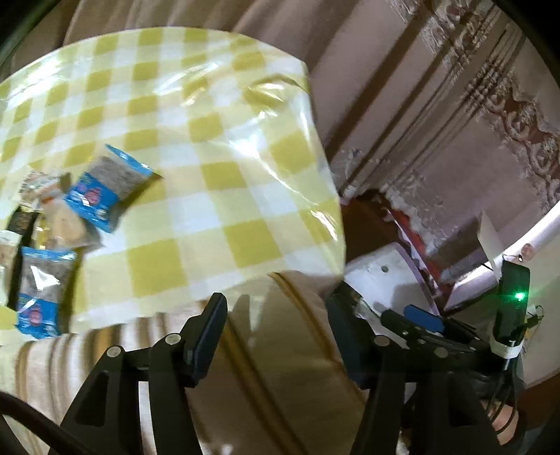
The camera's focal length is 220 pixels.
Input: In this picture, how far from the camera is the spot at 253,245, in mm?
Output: 246
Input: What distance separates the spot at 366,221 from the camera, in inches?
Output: 58.8
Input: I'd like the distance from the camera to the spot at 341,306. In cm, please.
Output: 9.9
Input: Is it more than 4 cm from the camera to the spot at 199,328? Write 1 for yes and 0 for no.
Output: 1
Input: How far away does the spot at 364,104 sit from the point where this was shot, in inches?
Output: 26.5
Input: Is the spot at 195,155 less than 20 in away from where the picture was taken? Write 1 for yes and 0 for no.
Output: 1
